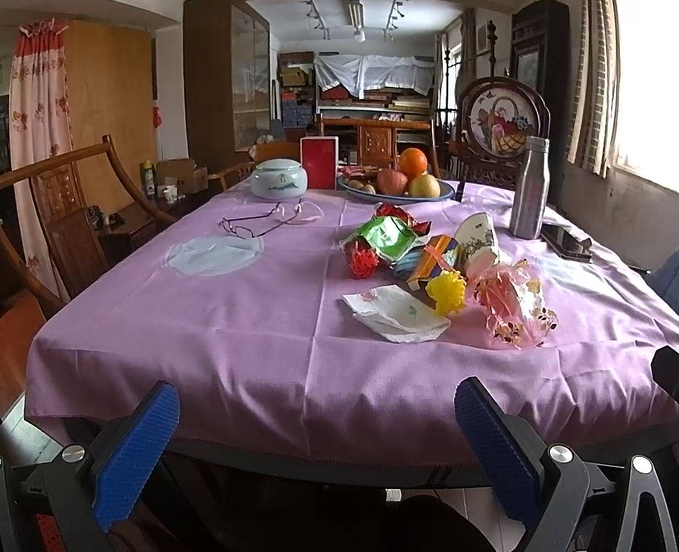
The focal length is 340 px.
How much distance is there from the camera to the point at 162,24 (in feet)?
6.00

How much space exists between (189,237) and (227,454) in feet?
1.31

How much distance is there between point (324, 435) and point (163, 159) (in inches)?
114.39

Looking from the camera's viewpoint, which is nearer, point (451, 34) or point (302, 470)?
point (302, 470)

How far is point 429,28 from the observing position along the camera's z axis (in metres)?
3.76

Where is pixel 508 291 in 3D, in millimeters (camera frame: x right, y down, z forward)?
(179, 15, 326)

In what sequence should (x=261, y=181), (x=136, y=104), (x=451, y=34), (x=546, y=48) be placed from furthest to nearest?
(x=451, y=34)
(x=136, y=104)
(x=546, y=48)
(x=261, y=181)

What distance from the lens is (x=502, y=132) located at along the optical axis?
77.3 cm

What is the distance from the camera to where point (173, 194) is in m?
2.16

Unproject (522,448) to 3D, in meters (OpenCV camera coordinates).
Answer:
(0.047, 0.042, 0.067)

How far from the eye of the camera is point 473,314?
359 millimetres

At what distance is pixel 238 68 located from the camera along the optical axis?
2.33m

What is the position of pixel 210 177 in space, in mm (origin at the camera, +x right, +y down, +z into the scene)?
(-685, -536, 1668)

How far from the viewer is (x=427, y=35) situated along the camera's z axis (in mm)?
4083

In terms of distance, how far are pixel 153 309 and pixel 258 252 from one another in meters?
0.20

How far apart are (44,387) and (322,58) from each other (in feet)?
19.12

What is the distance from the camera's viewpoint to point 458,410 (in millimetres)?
106

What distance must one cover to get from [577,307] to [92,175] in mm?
2395

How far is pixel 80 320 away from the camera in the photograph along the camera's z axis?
30.1 cm

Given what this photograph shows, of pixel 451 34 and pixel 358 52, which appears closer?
pixel 451 34

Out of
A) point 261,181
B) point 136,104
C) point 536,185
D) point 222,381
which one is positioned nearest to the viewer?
point 222,381

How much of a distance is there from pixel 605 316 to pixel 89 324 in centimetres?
65.5

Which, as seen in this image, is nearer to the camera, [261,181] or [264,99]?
[261,181]
